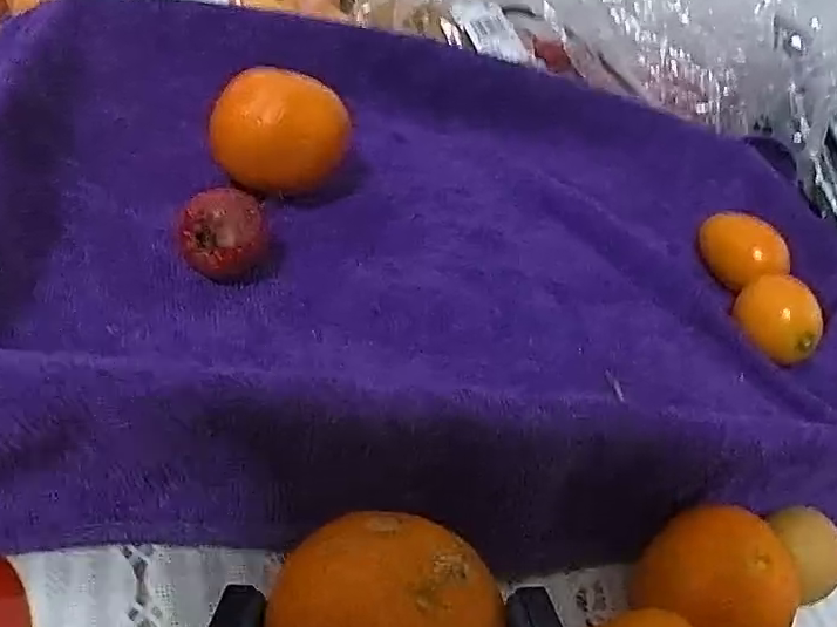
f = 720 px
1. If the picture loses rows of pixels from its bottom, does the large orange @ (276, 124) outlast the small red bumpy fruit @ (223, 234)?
Yes
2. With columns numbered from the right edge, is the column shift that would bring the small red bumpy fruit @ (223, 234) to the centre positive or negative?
Negative
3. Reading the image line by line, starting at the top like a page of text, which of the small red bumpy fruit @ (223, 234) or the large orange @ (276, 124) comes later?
The small red bumpy fruit
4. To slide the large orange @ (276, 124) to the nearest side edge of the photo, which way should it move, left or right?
Left
